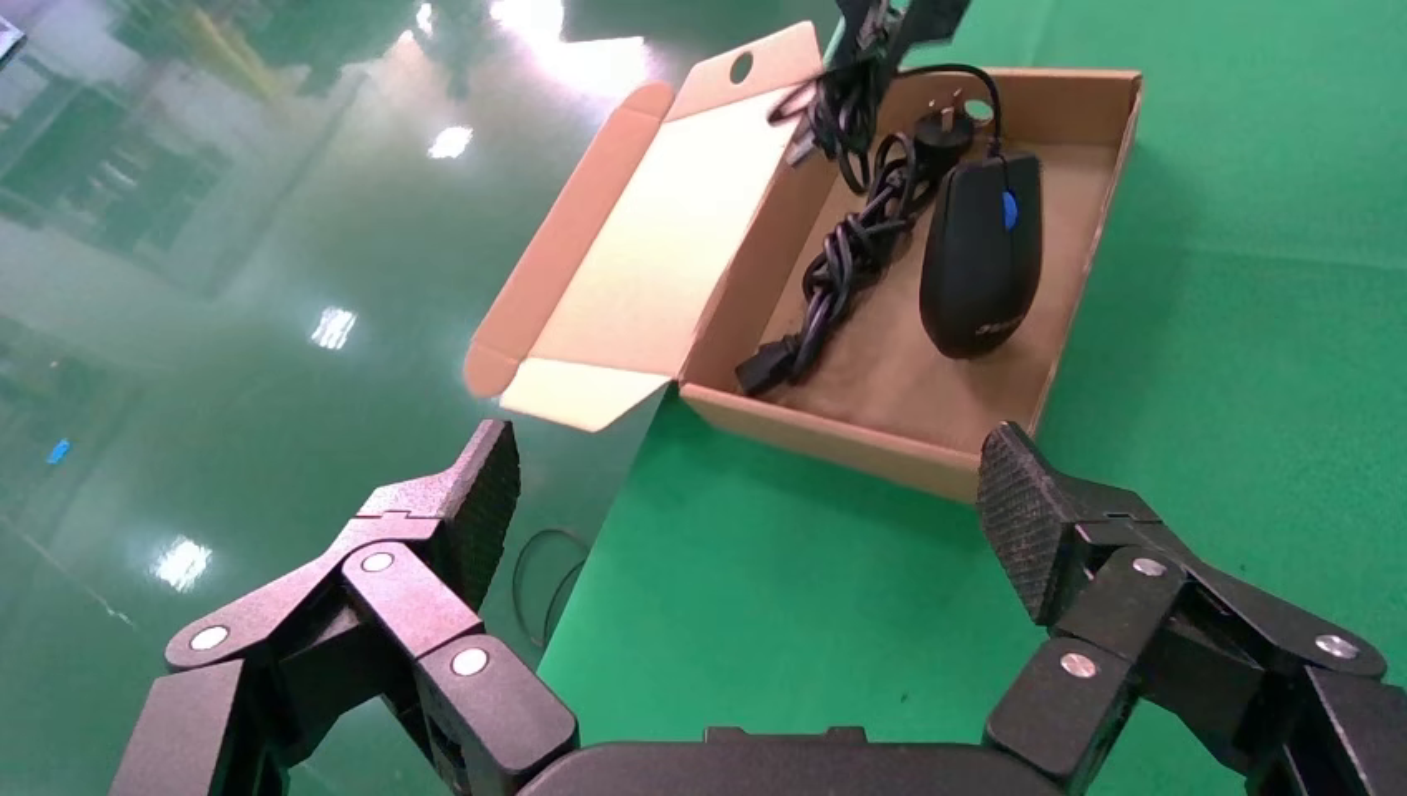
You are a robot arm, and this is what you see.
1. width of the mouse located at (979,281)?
4.9 cm
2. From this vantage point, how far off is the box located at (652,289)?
46.5 cm
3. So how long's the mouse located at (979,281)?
8.9 cm
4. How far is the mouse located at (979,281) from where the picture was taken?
31.7 cm
